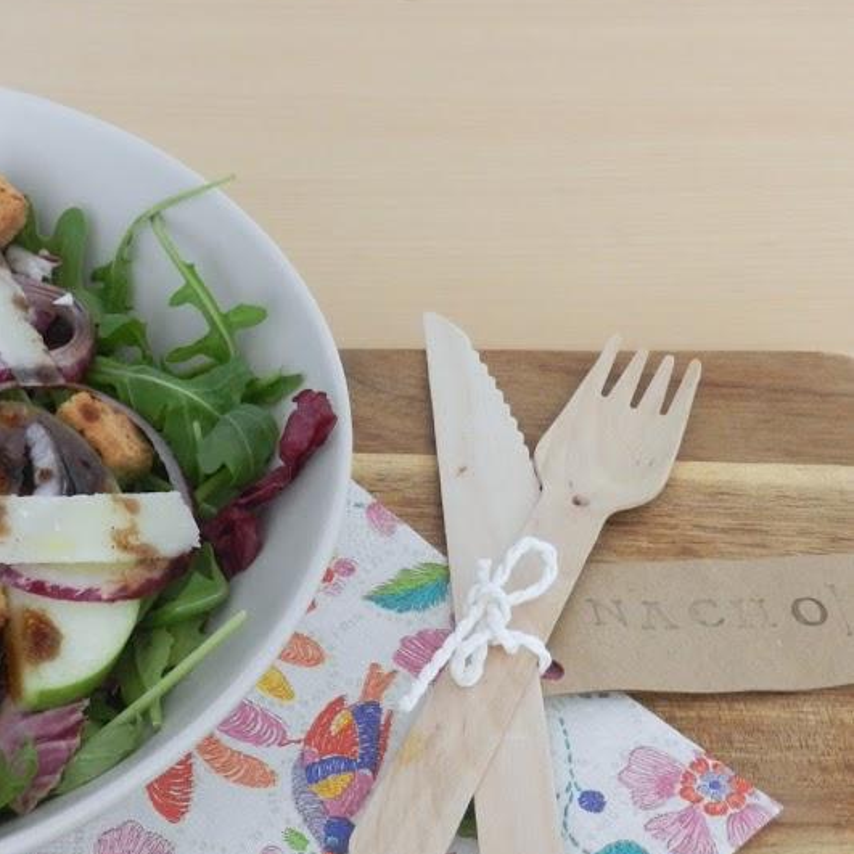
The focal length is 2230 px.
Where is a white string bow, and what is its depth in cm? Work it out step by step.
Location: (488, 623)
Endpoints: (409, 711), (552, 546)
Size in pixels = √((552 − 409)² + (711 − 546)²) = 218 px
Physical size ≈ 5.7 cm
Depth = focal length × physical size ÷ size in pixels = 2230 × 5.7 ÷ 218 = 58.3 cm
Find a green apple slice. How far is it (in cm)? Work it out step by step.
Location: (63, 647)
Endpoints: (7, 673), (139, 610)
Size in pixels = √((139 − 7)² + (673 − 610)²) = 146 px
Physical size ≈ 3.3 cm
Depth = focal length × physical size ÷ size in pixels = 2230 × 3.3 ÷ 146 = 50.4 cm
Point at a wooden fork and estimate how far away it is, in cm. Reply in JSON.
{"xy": [568, 518], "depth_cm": 61.3}
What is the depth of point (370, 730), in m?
0.575
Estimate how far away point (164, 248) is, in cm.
57.8
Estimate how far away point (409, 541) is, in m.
0.620
